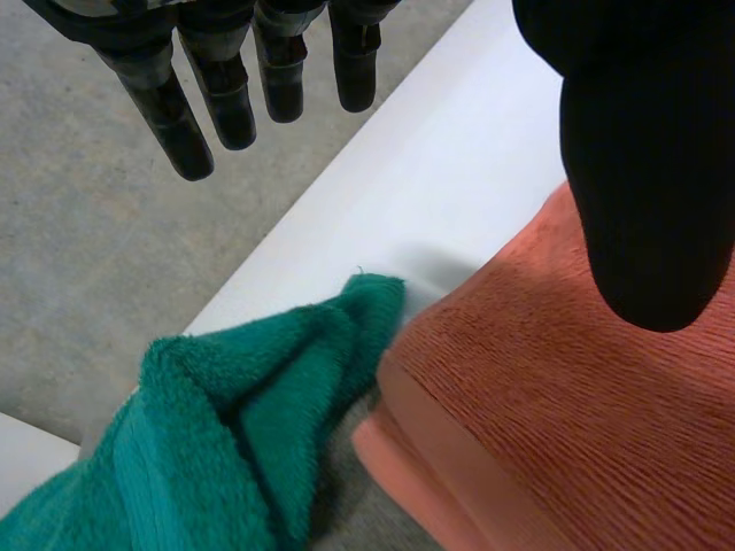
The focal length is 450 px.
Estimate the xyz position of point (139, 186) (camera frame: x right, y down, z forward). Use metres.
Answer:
(-0.257, -0.104, 0.502)

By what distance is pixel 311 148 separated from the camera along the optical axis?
56.9 centimetres

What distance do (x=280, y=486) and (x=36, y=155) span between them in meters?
0.470

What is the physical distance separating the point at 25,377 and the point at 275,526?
1.646 ft

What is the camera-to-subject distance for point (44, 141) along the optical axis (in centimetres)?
45.7

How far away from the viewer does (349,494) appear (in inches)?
6.32

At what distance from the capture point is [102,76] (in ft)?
1.514

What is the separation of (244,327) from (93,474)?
3.24 inches

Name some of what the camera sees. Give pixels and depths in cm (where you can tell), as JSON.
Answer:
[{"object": "orange towel", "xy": [575, 414]}, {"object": "green towel", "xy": [218, 426], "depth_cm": 16.4}]

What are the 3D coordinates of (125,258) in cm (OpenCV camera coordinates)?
(-27.9, -2.4, 51.6)

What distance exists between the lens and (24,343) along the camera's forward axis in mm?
497

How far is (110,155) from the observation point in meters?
0.483

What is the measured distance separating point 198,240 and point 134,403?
40.2 centimetres

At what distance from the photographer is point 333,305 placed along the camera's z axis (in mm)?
232

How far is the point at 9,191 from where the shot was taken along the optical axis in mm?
455

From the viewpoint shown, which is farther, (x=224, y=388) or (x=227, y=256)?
(x=227, y=256)

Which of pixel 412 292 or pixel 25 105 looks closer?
pixel 412 292

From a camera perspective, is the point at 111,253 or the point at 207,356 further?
the point at 111,253
